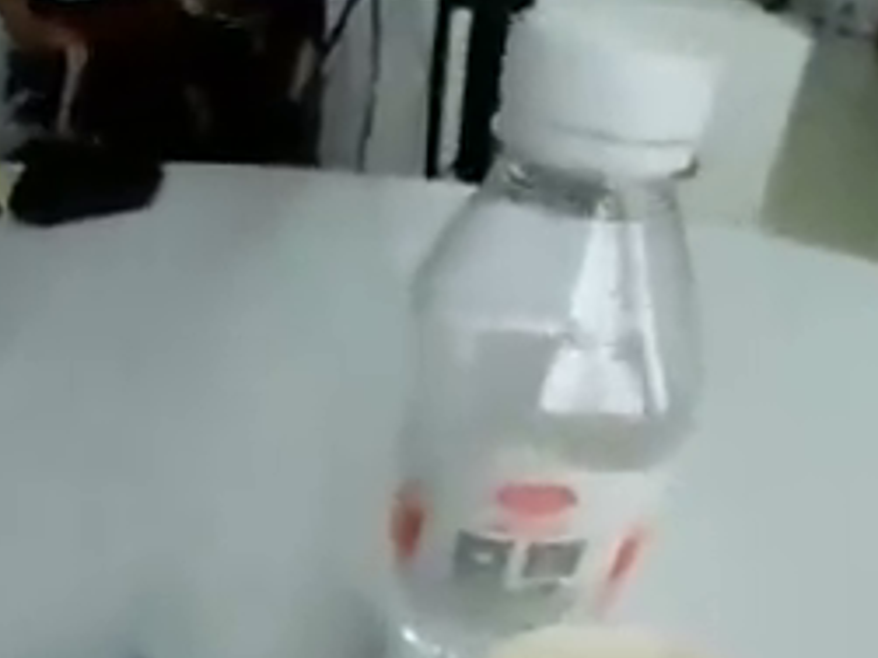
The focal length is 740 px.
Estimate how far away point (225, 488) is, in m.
0.26
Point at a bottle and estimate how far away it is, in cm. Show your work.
Position in the image: (554, 397)
Opposite edges: (418, 348), (697, 377)
Span in pixels = √((697 - 418)² + (377 - 348)²) = 281 px
True span ≈ 4.8 cm
Depth = focal length · true span / span in pixels = 740 · 4.8 / 281 = 12.6 cm
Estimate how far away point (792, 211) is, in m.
2.40
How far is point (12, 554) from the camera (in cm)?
22.8
